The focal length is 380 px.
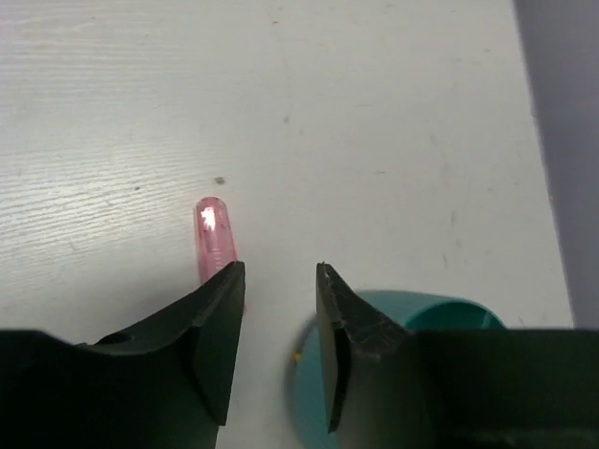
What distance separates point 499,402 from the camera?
3.1 centimetres

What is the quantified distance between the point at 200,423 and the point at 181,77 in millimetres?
237

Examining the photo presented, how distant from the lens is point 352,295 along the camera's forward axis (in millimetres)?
107

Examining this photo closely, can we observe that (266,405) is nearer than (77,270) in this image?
No

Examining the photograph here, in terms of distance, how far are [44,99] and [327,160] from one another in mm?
199

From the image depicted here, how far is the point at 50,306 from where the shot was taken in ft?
0.713

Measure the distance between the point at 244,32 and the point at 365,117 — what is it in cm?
12.2

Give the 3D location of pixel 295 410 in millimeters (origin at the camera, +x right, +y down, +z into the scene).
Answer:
(-3, 129, 258)

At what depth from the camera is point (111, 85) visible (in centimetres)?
24.0

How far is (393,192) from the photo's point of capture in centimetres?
33.9

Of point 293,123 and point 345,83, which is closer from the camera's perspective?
point 293,123

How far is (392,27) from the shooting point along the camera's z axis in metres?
0.352

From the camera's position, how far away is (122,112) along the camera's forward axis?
0.242m

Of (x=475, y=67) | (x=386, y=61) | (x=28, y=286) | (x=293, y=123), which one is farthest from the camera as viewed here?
(x=475, y=67)

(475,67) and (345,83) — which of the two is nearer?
(345,83)

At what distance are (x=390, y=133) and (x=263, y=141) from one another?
0.125 metres

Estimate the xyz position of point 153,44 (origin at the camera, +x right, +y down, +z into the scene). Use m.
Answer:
(-0.100, -0.123, 0.253)

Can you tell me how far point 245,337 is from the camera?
10.60 inches

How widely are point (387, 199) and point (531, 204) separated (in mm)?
209

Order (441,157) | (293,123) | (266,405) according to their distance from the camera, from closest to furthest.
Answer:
1. (266,405)
2. (293,123)
3. (441,157)

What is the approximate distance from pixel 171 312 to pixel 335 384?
0.141 feet

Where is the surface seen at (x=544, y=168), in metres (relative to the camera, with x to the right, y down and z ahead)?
(0.291, -0.066, 0.448)

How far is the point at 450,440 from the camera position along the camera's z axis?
1.25 inches
